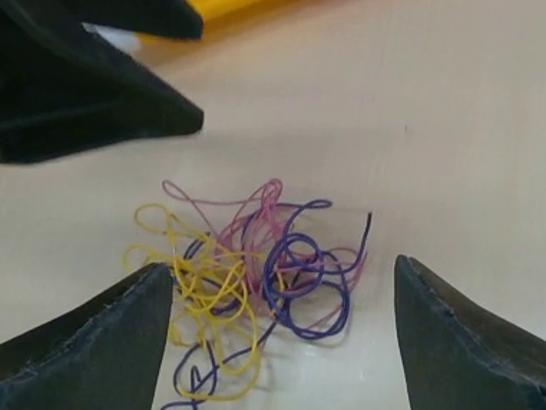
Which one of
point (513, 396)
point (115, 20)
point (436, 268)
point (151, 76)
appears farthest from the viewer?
point (436, 268)

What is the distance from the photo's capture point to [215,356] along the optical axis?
0.300m

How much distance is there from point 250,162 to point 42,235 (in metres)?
0.142

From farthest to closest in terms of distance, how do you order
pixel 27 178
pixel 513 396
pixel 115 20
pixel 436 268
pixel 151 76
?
1. pixel 27 178
2. pixel 436 268
3. pixel 115 20
4. pixel 151 76
5. pixel 513 396

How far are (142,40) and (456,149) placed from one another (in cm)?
22.9

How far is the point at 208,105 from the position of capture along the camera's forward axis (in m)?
0.371

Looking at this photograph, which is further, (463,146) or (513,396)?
(463,146)

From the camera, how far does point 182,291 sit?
0.316 meters

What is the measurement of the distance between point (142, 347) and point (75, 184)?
0.276 m

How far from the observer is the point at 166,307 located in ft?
0.477

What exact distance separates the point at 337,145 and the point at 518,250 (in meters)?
0.116

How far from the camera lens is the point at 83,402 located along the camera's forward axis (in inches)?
3.61

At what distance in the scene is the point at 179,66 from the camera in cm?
39.3

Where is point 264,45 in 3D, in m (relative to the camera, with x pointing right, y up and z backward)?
(-0.005, 0.107, -0.379)

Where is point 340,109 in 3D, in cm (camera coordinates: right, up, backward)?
(4.1, 5.8, -34.1)

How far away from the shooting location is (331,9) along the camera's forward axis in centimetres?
37.5

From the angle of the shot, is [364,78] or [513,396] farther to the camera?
[364,78]

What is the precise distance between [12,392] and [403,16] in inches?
13.35

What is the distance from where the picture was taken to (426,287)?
0.386 feet

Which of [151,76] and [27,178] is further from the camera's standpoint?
[27,178]

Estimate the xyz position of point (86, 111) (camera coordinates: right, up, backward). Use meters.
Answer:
(-0.068, 0.035, -0.212)

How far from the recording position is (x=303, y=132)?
1.120 feet

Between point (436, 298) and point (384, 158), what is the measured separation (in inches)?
8.50
